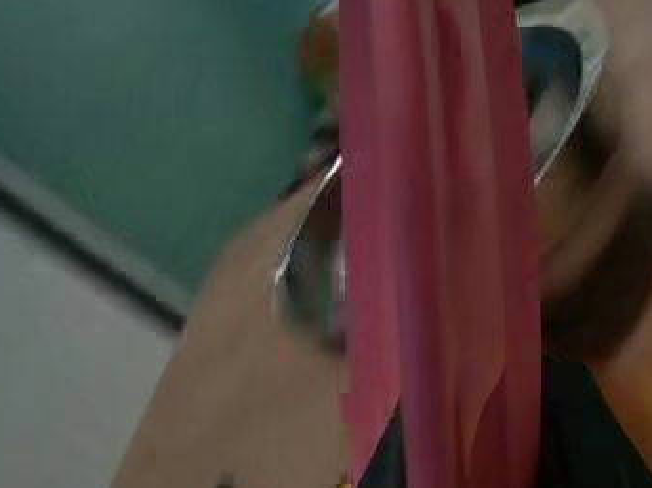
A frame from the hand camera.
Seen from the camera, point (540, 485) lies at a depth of 7.5 centimetres.
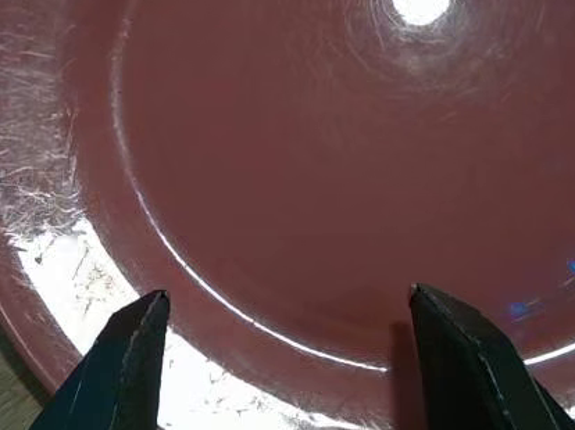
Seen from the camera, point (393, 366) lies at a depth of 11.8 centimetres.
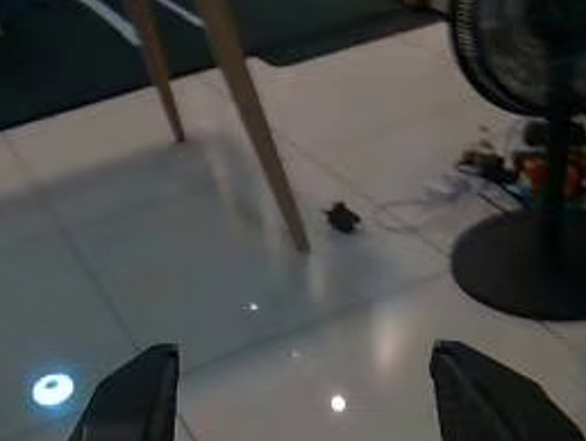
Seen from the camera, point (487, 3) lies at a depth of 132.5 centimetres.
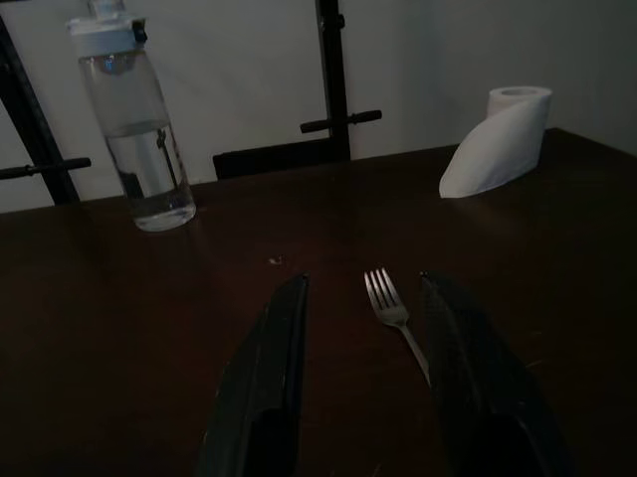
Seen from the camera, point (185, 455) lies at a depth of 21.0 centimetres.
